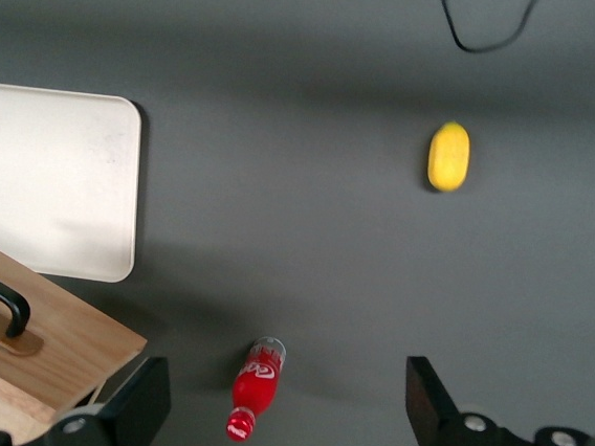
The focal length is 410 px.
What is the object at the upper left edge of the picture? It is a flat white tray with rounded corners.
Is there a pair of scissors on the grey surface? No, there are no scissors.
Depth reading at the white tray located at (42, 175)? 23.6 inches
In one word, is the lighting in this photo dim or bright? Dim
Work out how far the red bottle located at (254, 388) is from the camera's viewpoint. 18.7 inches
